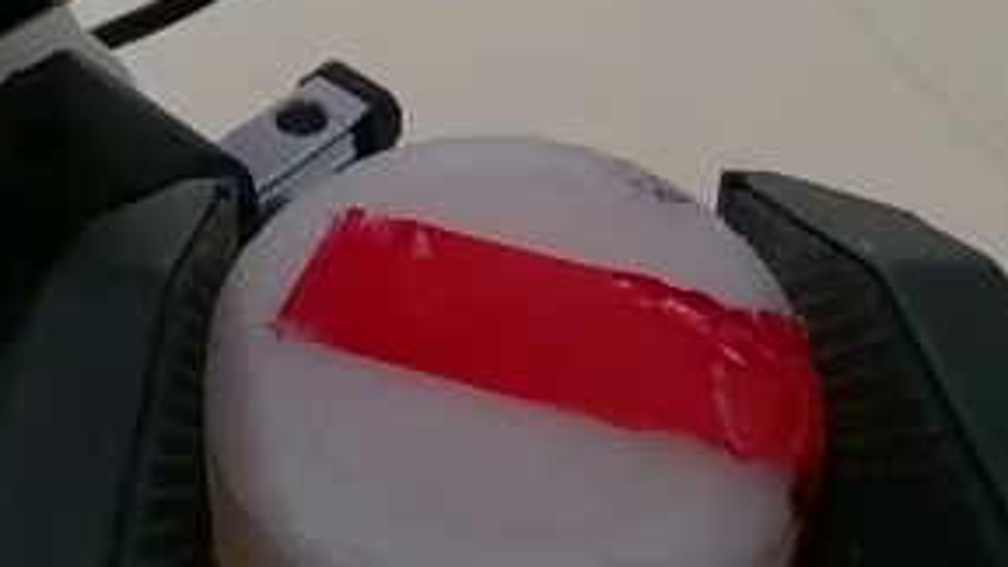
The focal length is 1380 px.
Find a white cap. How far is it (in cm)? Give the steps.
Pixel: (495, 547)
Opposite edges: (211, 476), (810, 476)
Size in the image = 810 - 211 = 599 px
Actual size ≈ 3.4 cm
Depth = focal length × actual size / size in the image = 1380 × 3.4 / 599 = 7.8 cm
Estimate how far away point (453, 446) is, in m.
0.078
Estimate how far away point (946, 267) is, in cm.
7.7
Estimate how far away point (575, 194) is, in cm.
8.9
